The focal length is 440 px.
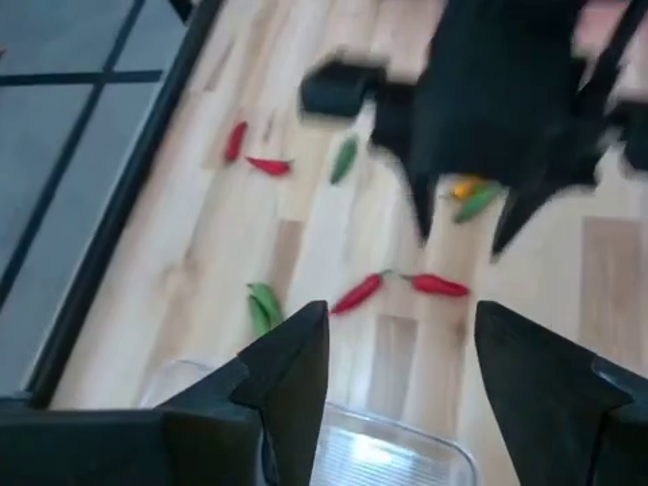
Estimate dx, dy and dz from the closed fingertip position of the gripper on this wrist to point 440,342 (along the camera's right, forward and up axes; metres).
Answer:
(0.082, 0.262, -0.066)

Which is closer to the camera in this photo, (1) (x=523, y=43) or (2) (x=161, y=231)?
(1) (x=523, y=43)

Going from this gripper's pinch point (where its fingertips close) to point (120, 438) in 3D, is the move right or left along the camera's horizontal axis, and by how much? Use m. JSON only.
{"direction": "left", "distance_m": 0.037}

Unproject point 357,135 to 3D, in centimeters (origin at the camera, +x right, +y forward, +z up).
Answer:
(3.8, 48.5, 11.9)

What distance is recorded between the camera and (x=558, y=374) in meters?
0.066

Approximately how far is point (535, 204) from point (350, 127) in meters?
0.311

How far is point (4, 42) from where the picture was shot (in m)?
2.410

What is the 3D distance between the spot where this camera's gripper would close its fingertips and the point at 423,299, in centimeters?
29.2

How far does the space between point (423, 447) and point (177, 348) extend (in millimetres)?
254

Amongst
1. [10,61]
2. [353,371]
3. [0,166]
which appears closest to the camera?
[353,371]

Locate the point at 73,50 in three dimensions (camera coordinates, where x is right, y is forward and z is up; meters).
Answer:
(-1.200, 2.214, 0.928)

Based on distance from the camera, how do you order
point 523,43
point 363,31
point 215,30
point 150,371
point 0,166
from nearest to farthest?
point 523,43
point 150,371
point 363,31
point 215,30
point 0,166

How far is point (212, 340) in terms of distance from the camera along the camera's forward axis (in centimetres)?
43.9

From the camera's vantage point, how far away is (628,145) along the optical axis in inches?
6.65

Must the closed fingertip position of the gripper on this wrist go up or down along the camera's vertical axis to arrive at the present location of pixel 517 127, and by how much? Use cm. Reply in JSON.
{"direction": "up", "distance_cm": 5.7}

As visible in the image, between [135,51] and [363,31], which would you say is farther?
[135,51]

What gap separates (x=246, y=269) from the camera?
46.0cm

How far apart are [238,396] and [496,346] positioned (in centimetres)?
5.5

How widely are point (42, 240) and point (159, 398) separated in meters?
1.643

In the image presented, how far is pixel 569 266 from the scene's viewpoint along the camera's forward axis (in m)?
0.360

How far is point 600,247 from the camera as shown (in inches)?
14.10

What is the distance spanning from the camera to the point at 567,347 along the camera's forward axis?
7.5 cm

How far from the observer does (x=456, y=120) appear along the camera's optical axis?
141 millimetres

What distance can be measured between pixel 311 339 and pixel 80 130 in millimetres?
2211

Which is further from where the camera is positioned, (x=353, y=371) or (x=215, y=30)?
(x=215, y=30)

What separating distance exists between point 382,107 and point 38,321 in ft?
5.896

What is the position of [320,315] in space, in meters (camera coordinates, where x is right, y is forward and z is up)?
(-0.001, 0.100, -0.016)
